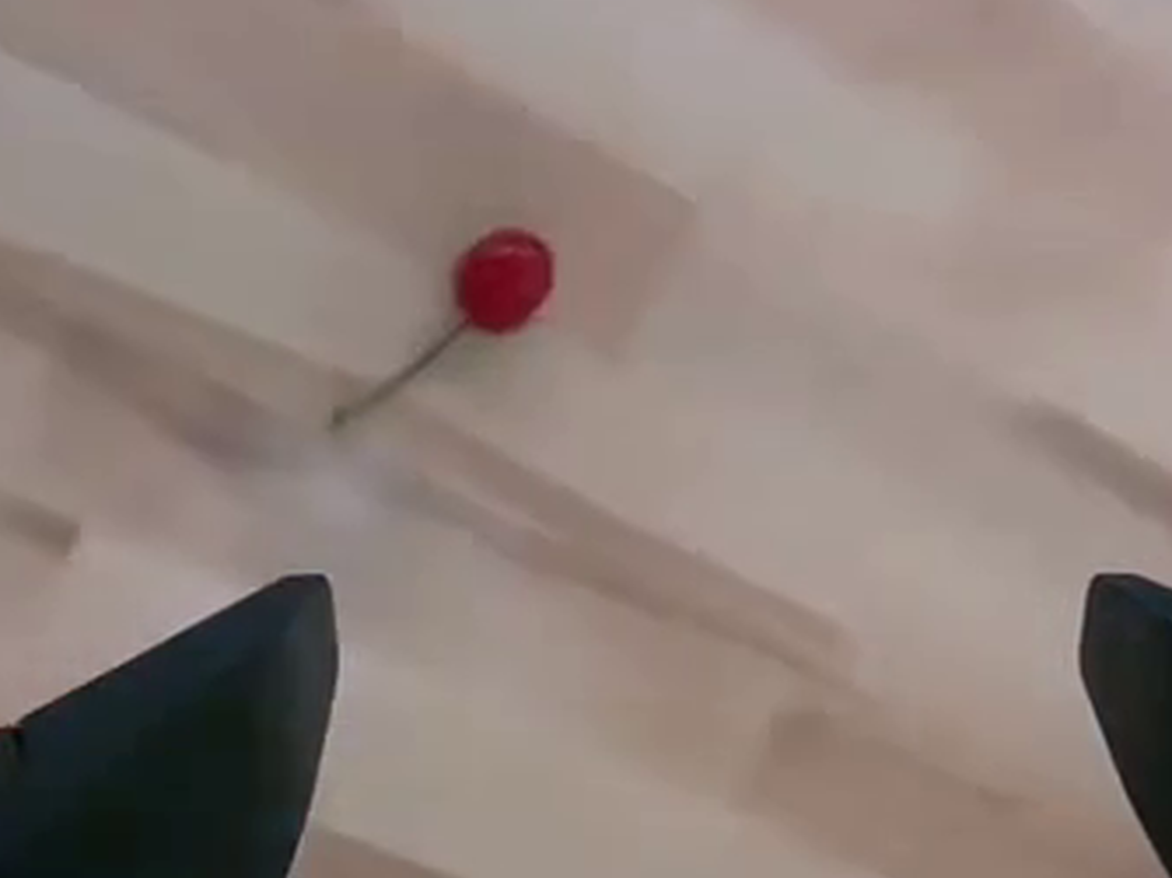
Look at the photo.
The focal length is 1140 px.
### Before I do anything, I need to know how wide the red cherry located at (x=505, y=274) is. [mm]
~25 mm

